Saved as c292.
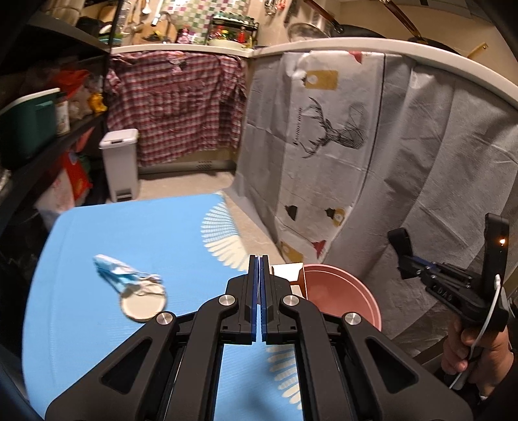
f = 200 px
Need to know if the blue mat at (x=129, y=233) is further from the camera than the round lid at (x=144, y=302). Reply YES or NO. YES
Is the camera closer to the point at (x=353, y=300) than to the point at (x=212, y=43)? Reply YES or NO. YES
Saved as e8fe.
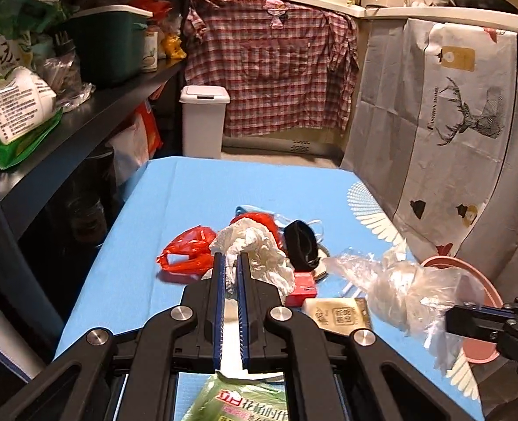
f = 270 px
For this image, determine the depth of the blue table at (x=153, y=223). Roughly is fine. ~0.37 m
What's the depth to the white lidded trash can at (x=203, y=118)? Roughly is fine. ~1.00 m
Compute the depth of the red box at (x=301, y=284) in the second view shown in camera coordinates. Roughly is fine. ~0.30 m
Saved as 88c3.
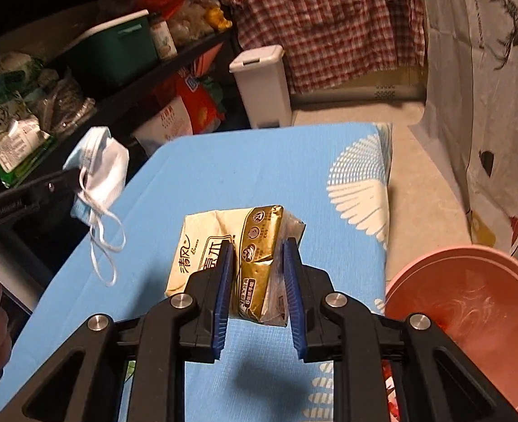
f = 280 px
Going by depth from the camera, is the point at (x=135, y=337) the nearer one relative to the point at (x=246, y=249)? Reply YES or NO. YES
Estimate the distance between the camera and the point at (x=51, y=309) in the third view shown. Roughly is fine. ~0.32 m
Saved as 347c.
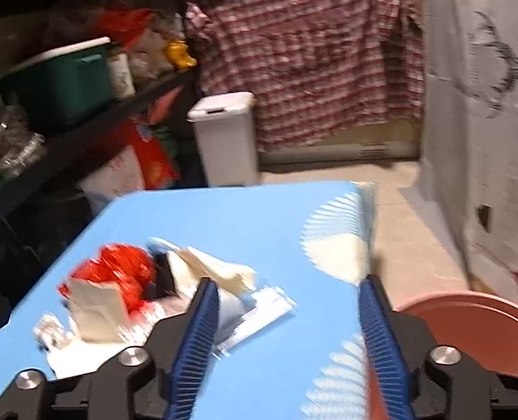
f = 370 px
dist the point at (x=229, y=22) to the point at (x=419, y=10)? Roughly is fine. ~0.66 m
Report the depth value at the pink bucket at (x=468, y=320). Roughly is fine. ~0.41 m
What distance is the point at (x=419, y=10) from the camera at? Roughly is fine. ~1.03 m
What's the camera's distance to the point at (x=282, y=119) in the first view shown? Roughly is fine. ~0.66 m
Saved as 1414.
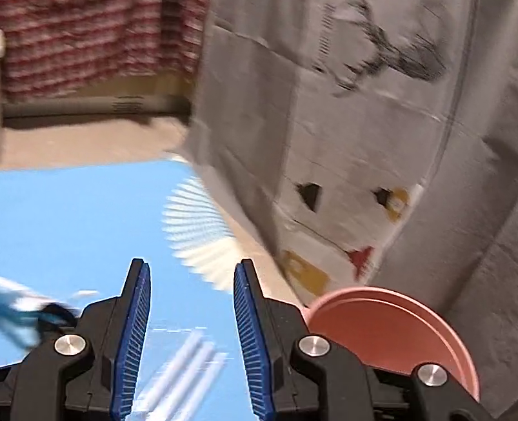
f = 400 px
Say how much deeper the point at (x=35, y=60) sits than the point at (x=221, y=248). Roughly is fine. ~0.51 m
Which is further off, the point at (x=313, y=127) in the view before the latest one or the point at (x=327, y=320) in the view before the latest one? the point at (x=313, y=127) in the view before the latest one
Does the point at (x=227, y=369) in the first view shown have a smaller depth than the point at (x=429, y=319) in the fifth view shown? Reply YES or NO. YES
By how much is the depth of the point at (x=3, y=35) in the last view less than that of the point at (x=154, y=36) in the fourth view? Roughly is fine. 0.32 m
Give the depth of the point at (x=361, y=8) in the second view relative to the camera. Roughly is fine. ~0.99 m
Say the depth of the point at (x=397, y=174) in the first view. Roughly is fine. ~0.33 m
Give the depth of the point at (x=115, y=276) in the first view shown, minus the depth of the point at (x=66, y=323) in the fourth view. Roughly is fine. -0.18 m
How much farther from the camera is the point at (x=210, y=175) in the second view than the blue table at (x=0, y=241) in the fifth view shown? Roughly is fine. 0.16 m
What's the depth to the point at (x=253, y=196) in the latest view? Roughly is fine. ~0.98 m
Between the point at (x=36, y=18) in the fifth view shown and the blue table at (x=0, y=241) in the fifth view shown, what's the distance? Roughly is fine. ~0.86 m
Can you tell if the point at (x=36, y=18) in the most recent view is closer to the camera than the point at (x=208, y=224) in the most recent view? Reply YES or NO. NO
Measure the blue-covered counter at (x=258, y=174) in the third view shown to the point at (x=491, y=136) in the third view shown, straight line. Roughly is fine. ~0.48 m
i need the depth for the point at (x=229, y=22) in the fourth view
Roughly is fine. ~1.19 m
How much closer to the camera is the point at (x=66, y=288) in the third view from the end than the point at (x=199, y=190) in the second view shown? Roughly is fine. 0.12 m
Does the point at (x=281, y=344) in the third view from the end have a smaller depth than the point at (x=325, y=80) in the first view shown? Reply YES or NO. YES
